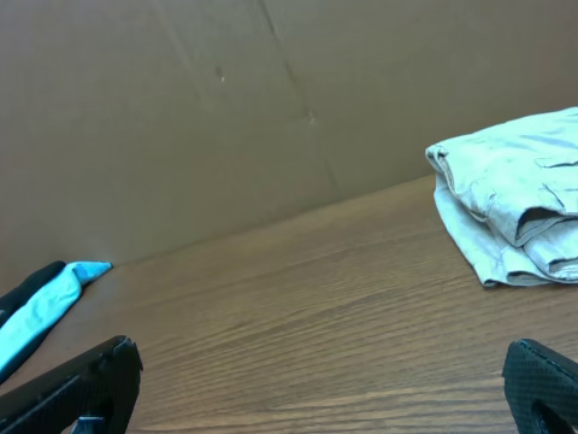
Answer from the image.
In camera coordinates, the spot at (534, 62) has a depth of 51cm.
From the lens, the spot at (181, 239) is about 74cm away.
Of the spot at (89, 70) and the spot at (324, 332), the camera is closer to the spot at (324, 332).
